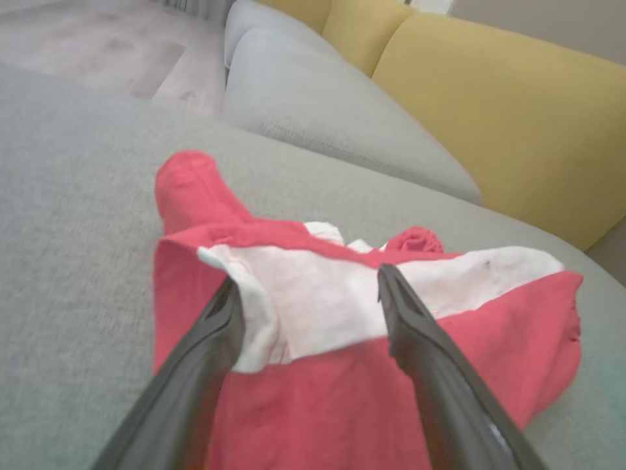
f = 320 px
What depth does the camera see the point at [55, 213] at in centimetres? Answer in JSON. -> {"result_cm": 15.5}
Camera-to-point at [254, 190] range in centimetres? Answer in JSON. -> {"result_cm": 24.0}
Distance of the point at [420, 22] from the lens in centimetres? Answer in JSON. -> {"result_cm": 127.4}
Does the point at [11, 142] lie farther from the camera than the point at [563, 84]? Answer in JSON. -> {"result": false}
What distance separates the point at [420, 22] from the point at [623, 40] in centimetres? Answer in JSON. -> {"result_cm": 68.1}
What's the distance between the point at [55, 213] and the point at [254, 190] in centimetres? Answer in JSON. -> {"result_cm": 12.2}
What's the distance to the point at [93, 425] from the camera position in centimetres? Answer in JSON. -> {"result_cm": 10.0}
